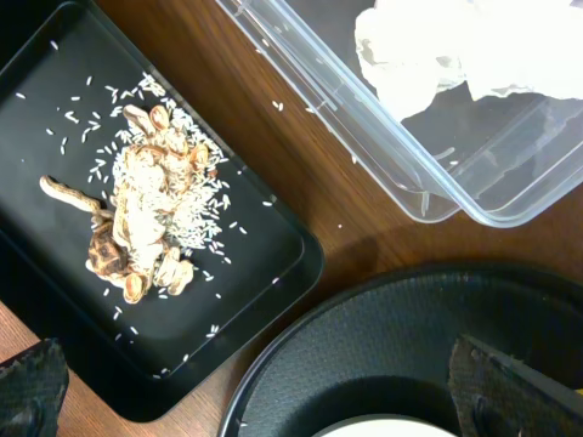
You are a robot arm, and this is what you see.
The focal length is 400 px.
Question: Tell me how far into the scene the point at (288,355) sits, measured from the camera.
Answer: 303 millimetres.

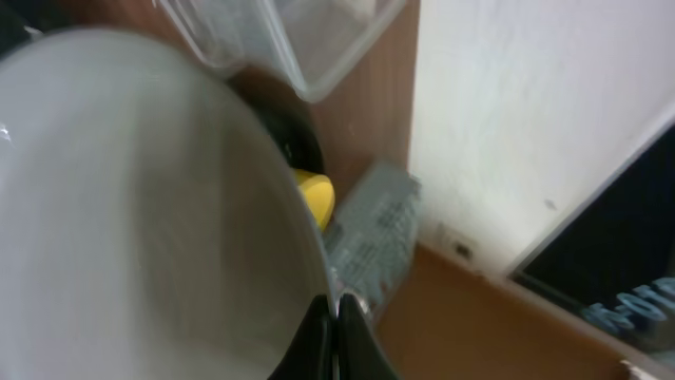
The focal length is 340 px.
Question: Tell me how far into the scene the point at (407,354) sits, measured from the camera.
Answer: 961 millimetres.

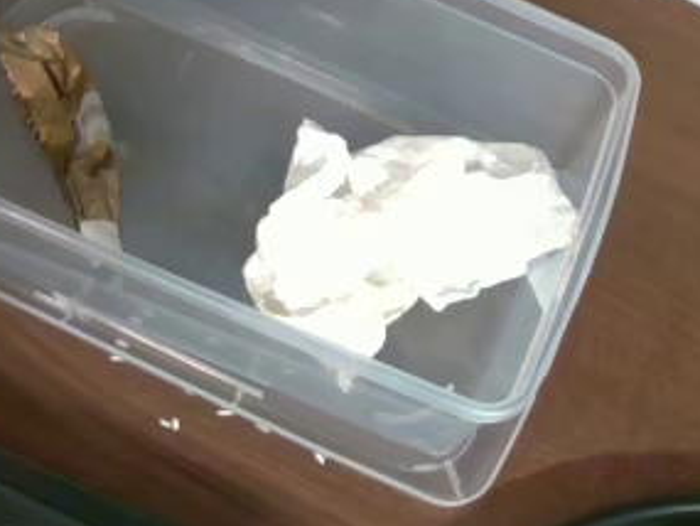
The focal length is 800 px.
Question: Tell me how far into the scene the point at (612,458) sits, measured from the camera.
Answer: 363 millimetres.

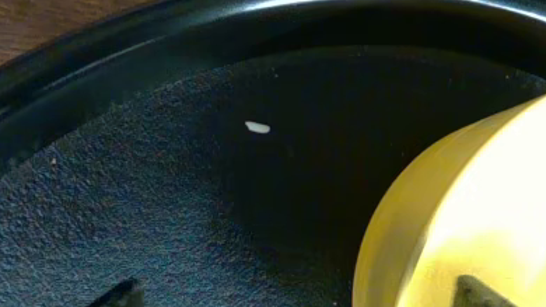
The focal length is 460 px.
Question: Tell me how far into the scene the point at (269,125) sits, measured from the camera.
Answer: 127 millimetres.

